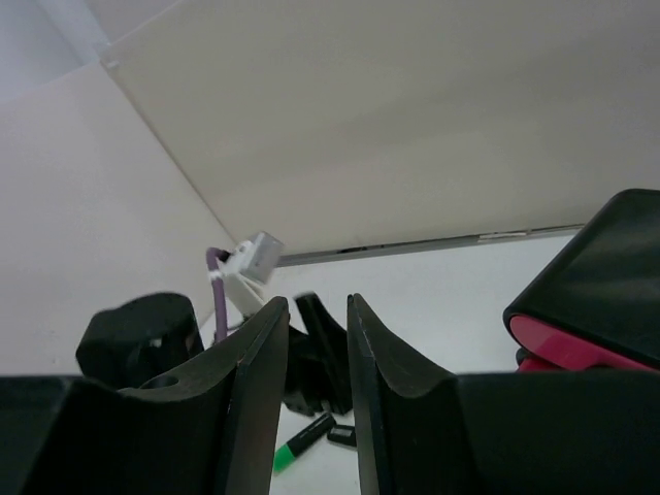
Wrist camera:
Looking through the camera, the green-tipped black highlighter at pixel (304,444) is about 0.545 m away.
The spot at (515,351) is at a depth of 0.526 m.
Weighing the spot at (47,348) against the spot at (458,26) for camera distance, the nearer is the spot at (458,26).
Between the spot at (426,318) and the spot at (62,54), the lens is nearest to the spot at (426,318).
